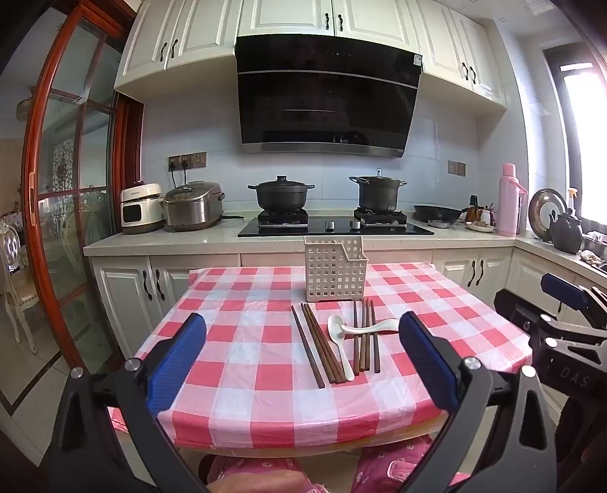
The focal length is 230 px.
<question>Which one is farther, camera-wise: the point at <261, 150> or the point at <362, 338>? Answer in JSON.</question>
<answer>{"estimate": "point at <261, 150>"}</answer>
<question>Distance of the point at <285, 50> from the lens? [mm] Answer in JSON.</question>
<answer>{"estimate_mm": 762}</answer>
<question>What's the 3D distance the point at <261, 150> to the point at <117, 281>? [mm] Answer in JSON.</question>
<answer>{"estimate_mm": 962}</answer>
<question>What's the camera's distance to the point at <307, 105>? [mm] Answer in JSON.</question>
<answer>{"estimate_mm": 979}</answer>
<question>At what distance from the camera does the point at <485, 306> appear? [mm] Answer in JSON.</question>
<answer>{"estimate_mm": 458}</answer>
